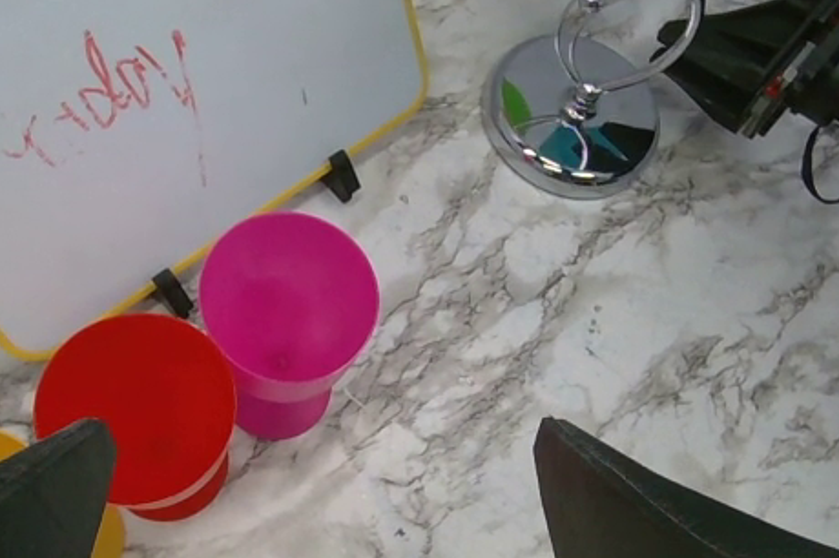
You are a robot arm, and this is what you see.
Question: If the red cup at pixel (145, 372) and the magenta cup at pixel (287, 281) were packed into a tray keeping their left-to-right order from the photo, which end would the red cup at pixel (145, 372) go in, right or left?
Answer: Left

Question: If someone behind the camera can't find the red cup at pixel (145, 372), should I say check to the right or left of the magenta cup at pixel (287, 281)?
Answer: Left

